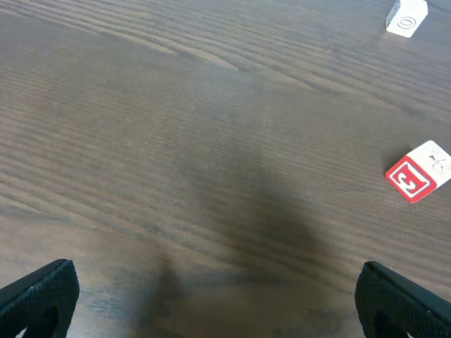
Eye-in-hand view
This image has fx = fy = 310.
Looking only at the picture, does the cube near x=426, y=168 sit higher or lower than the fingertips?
Higher.
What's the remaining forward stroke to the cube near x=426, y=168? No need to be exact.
5 in.
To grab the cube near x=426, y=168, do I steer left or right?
Right.
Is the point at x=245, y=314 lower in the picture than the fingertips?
Yes.
